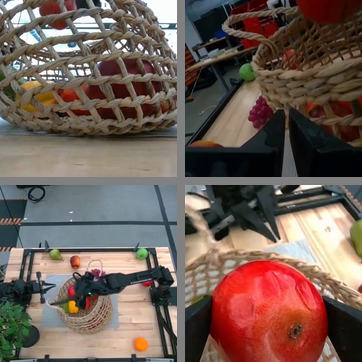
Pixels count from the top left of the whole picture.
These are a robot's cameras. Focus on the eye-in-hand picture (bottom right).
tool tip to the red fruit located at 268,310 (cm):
2.9
